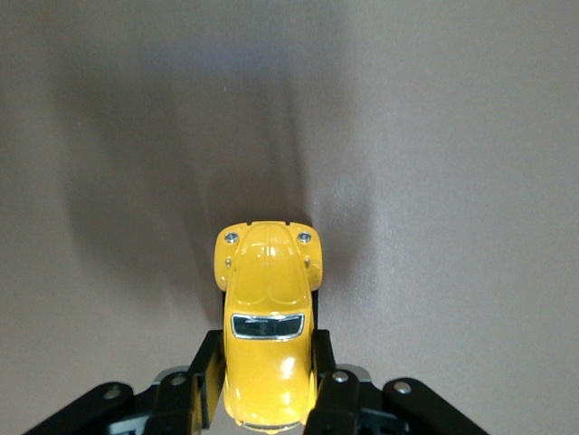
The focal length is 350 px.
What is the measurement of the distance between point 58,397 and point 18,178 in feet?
0.367

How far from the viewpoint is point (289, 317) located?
0.130 metres

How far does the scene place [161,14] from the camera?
140mm

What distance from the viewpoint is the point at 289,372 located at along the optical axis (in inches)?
5.16

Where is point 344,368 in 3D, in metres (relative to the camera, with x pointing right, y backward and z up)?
(0.020, -0.134, -0.058)

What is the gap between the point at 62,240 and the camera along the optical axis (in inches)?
6.30

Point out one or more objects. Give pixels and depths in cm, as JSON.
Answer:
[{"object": "car", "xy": [269, 331], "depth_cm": 12.9}]

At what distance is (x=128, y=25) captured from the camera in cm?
14.1

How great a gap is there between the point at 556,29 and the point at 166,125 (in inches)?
6.53

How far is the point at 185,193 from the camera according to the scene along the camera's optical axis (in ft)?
0.508

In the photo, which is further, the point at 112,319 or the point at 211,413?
the point at 112,319

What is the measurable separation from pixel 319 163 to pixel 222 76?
0.055 metres

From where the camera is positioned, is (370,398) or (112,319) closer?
(370,398)

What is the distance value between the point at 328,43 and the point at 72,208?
13.3 cm

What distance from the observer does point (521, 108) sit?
0.487ft

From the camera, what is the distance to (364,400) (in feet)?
0.361

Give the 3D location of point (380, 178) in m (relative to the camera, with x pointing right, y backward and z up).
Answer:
(0.039, -0.155, 0.018)

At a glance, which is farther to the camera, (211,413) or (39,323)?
(39,323)
